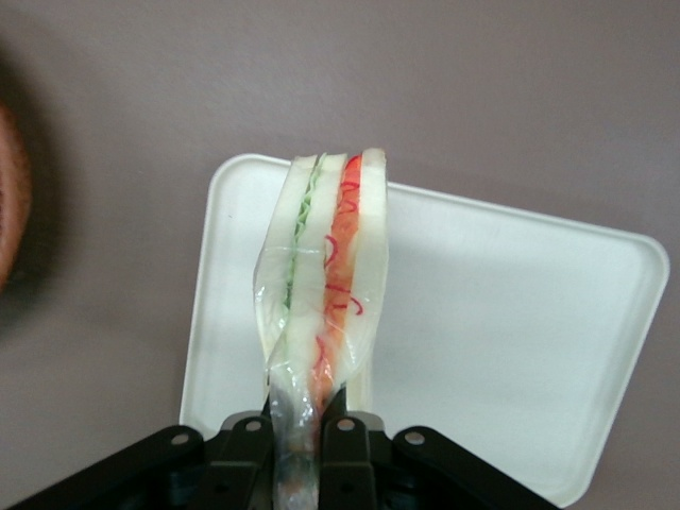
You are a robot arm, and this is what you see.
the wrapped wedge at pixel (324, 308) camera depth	14.6 centimetres
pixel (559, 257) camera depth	34.2 centimetres
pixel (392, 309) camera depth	34.7 centimetres
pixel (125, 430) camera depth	37.0 centimetres
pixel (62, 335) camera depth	34.8 centimetres
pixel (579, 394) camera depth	36.9 centimetres
